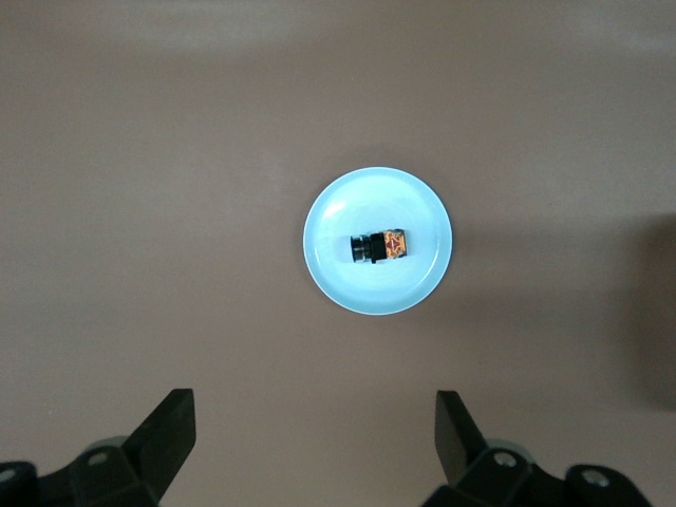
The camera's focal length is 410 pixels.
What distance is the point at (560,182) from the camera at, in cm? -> Around 51 centimeters.
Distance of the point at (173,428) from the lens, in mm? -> The point at (173,428) sits about 131 millimeters away.
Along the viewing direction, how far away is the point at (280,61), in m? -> About 0.52 meters from the camera.
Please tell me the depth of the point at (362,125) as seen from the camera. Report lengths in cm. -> Close to 52 centimeters.
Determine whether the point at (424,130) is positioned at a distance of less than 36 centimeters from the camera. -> no
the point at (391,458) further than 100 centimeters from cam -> no
